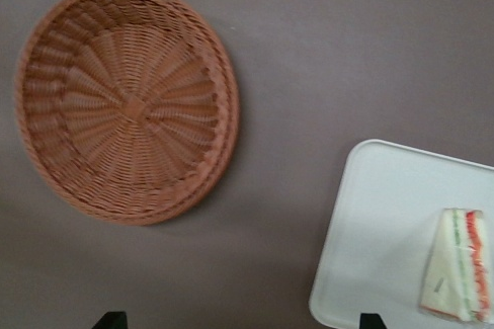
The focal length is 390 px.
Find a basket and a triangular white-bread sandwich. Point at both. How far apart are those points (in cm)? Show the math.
Basket: at (128, 109), depth ≈ 52.1 cm
Triangular white-bread sandwich: at (459, 281), depth ≈ 45.4 cm
Difference across the image ≈ 46.2 cm
Depth difference = 52.1 - 45.4 = 6.7 cm
Total distance = √(difference across the image² + depth difference²) = √(46.2² + 6.7²) = 46.7 cm
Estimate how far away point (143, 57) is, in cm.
50.4
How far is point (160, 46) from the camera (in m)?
0.500
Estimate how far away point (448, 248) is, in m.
0.482
